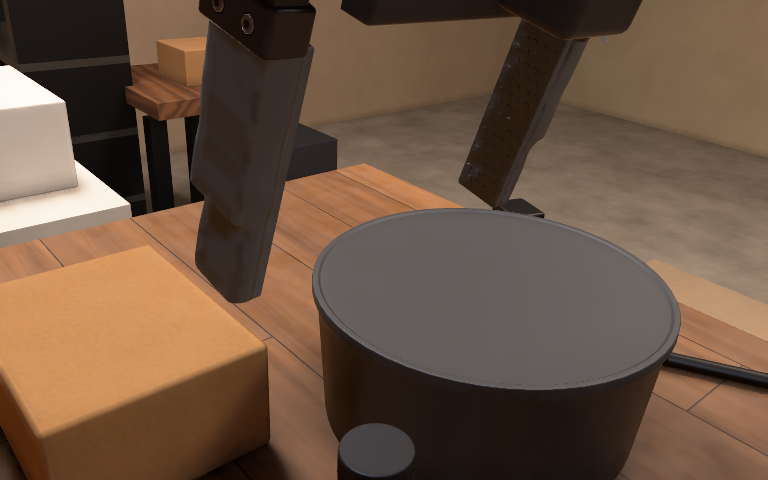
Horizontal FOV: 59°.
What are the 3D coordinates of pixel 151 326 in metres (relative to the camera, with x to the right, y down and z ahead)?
(-0.185, 0.069, 0.542)

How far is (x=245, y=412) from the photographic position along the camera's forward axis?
1.763ft

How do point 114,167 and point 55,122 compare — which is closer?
point 55,122

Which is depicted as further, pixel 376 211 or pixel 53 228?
pixel 53 228

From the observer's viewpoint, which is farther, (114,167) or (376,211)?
(114,167)

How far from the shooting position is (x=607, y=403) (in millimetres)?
474

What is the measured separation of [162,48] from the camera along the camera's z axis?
2.521 metres

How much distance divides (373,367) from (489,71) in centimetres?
509.3

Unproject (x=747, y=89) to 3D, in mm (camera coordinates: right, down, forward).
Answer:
(2259, -935, 4230)

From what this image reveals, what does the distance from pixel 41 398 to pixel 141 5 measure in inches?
132.40

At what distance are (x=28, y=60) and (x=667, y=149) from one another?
361.5 cm

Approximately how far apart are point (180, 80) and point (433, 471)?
225.0 centimetres

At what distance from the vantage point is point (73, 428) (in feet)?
1.447

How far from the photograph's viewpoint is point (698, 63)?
4.417m

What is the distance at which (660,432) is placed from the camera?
60.6 centimetres

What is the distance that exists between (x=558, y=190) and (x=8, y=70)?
267.9 cm

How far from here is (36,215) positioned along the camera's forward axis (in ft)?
4.148

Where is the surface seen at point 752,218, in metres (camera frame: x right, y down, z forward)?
(1.801, -0.105, 3.325)

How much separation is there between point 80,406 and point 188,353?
85 millimetres

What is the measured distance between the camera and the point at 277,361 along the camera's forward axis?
0.675 meters

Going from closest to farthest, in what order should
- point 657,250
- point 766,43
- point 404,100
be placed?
point 657,250 < point 766,43 < point 404,100

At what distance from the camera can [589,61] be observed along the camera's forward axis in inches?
197.25

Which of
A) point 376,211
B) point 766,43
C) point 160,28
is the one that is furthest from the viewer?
point 766,43
